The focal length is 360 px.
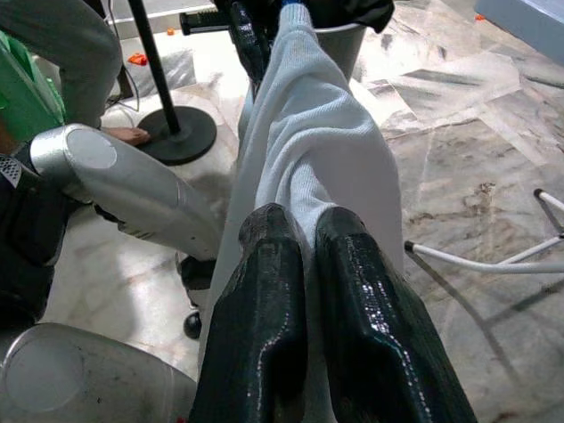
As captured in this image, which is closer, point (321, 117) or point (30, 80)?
point (321, 117)

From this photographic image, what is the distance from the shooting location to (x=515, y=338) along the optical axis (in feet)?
3.07

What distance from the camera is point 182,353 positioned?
36.24 inches

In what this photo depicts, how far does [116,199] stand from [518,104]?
169.0 cm

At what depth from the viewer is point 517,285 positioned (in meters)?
1.02

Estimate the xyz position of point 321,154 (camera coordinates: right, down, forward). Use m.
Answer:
(0.013, -0.019, 0.118)

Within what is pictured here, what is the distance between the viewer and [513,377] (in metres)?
0.89

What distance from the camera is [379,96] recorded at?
4.930ft

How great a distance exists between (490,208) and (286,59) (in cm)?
123.6

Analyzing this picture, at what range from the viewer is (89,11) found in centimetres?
86.2

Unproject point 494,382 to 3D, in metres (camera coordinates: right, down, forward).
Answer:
(0.512, 0.413, 0.879)

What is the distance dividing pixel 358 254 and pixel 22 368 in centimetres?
28.3

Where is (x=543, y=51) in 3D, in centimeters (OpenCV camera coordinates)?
(32.7, -20.1, 45.2)

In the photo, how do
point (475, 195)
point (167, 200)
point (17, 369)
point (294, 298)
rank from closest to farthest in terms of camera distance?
1. point (294, 298)
2. point (17, 369)
3. point (167, 200)
4. point (475, 195)

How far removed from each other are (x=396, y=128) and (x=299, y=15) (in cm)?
131.9

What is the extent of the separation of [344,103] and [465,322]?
100.0cm

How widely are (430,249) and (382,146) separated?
3.128 feet

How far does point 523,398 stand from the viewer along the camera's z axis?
86.4 cm

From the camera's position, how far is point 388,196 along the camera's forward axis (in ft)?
0.47

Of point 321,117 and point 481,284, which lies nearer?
point 321,117

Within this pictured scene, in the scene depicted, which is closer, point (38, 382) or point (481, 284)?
point (38, 382)

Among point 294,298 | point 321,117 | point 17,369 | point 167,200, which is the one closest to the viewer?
point 294,298

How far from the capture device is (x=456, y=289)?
1005 mm
